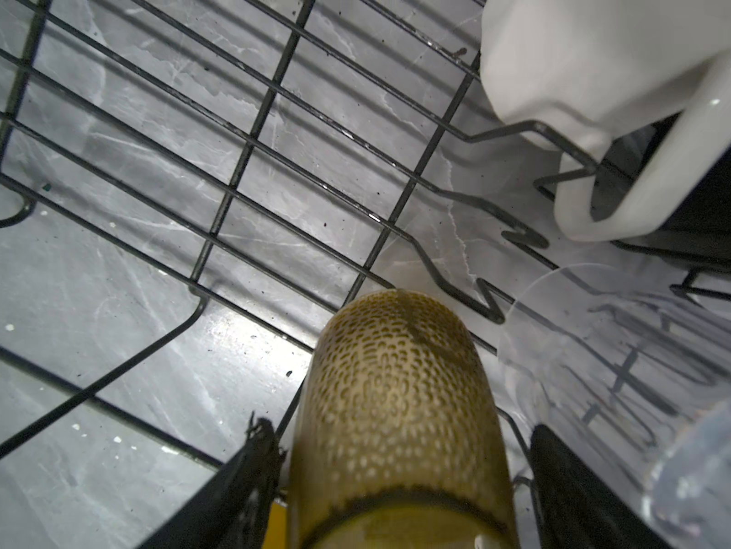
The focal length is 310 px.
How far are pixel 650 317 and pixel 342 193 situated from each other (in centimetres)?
14.6

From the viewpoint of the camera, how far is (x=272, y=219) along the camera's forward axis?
7.20 inches

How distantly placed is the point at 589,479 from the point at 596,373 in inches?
1.37

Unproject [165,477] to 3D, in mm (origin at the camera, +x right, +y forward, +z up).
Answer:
(-132, 228, -126)

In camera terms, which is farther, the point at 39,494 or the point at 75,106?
the point at 39,494

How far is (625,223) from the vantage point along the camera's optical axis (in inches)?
3.43

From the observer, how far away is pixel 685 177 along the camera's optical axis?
0.07m

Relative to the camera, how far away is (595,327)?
0.337 ft

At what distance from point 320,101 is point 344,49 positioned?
28 mm

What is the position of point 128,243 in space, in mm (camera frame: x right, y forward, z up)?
(-137, 198, 18)

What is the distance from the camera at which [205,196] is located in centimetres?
18.6

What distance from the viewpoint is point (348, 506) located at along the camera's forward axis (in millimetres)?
68

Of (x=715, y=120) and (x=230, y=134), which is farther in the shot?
(x=230, y=134)

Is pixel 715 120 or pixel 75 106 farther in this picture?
pixel 75 106

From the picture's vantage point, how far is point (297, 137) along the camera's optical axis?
173 mm

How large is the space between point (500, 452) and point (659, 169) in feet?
0.27

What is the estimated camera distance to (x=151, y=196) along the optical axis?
190 millimetres
